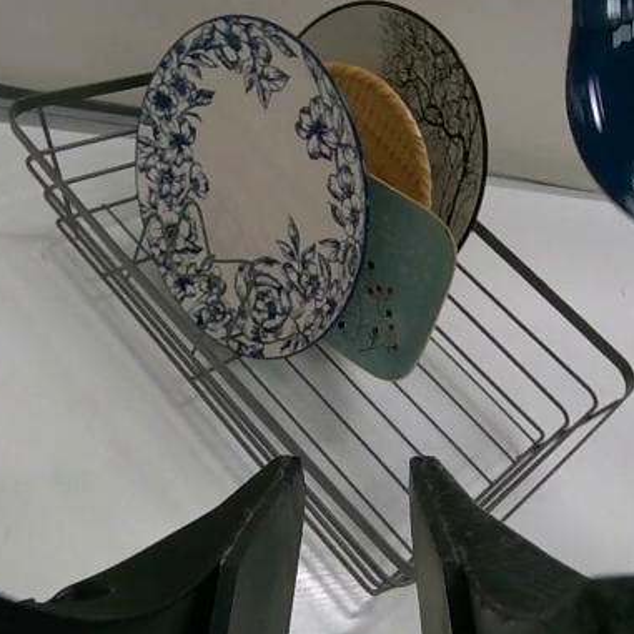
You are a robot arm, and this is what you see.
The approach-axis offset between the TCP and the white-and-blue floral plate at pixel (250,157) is 12.1 inches.
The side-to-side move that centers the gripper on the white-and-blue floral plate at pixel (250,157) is 3.0 inches left.
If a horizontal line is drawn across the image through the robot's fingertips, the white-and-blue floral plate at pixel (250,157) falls above it.
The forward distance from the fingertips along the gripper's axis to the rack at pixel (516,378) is 11.5 inches.
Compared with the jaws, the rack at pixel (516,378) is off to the right.
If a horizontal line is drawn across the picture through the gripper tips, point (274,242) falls above it.
